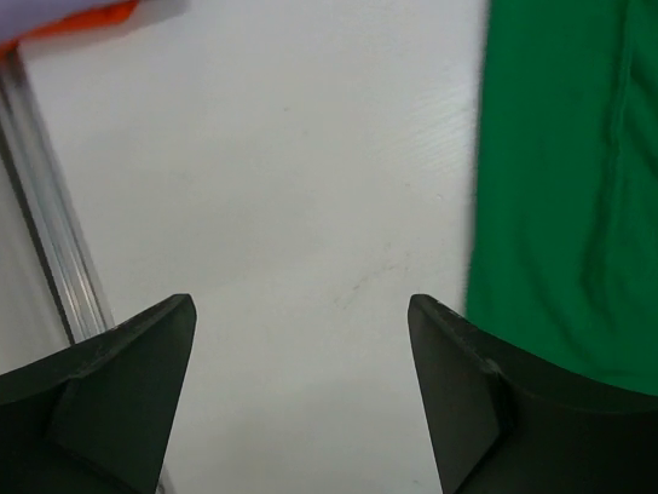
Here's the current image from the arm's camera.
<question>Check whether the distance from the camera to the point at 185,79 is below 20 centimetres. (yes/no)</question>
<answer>No.</answer>
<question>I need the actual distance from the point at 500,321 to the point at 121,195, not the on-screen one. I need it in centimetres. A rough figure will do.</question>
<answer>About 31 centimetres.</answer>
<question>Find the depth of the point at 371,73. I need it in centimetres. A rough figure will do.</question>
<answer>About 35 centimetres.</answer>
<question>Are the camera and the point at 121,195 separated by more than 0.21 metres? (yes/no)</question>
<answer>Yes.</answer>
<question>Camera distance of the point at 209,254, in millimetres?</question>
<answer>About 370 millimetres.</answer>
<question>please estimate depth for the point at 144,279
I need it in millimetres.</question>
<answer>About 379 millimetres.</answer>
